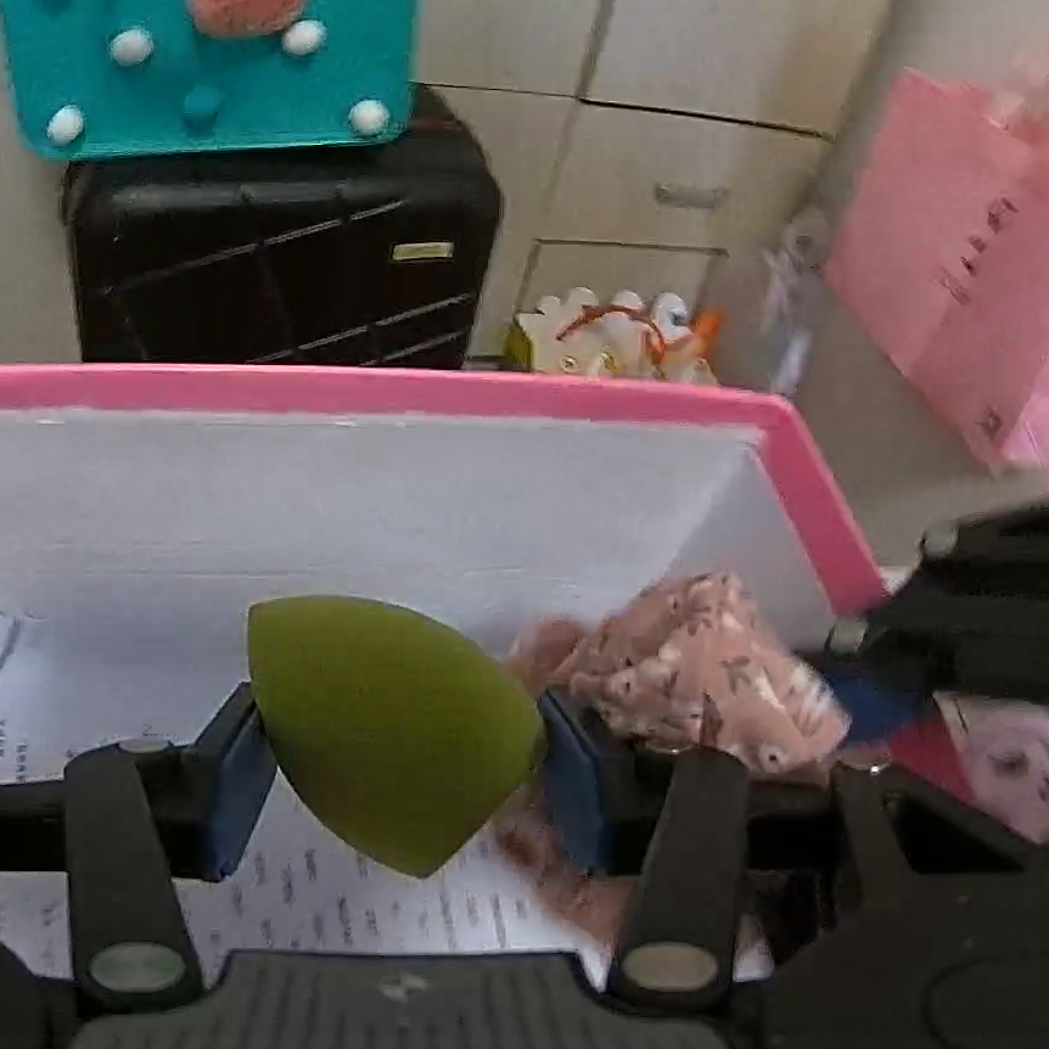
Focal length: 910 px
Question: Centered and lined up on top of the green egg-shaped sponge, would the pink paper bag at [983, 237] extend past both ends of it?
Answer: yes

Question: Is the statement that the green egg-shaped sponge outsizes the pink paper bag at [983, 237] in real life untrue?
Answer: yes

